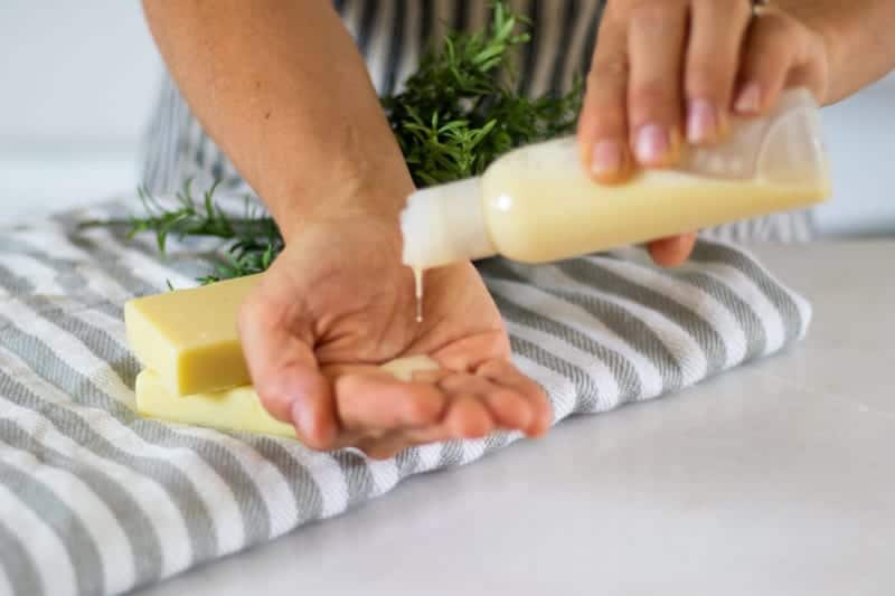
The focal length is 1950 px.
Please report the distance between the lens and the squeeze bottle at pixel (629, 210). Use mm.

Close to 642 mm.

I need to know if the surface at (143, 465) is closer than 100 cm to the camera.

Yes.

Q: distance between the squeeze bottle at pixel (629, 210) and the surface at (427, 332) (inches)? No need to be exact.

Straight line: 5 in.

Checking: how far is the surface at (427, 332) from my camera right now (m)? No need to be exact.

Depth: 0.72 m.

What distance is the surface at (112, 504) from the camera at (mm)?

Roughly 672 mm.

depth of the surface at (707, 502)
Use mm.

It's 709 mm away.

